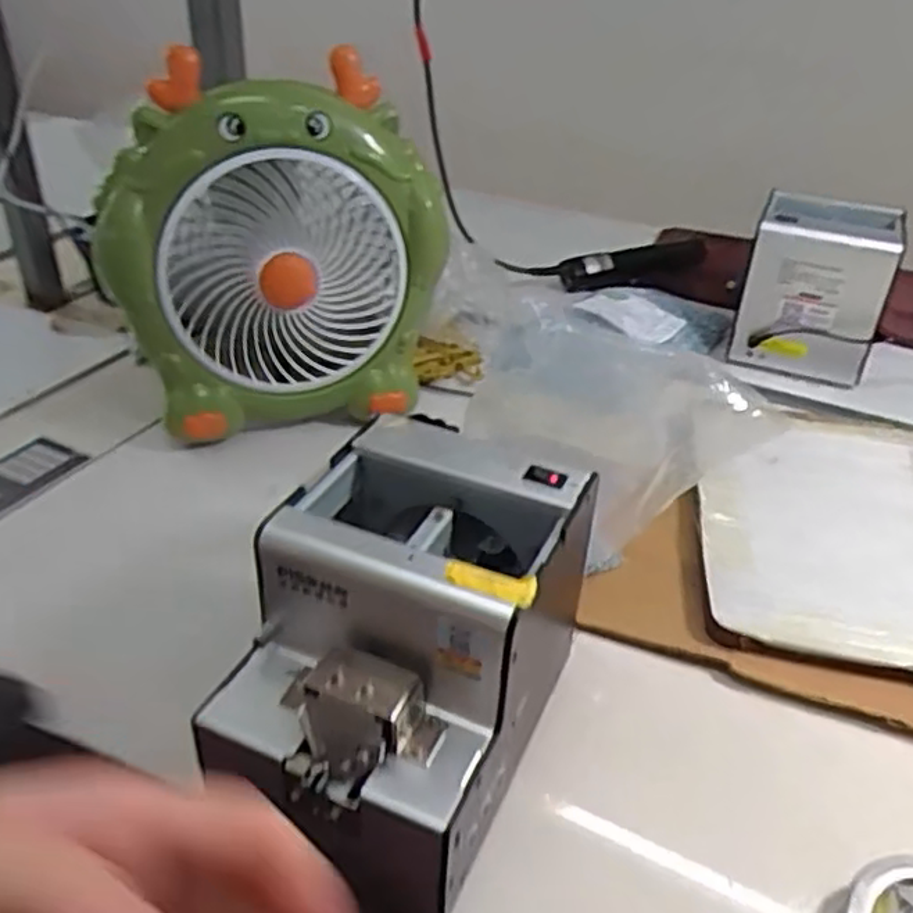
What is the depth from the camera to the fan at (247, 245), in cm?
65.7
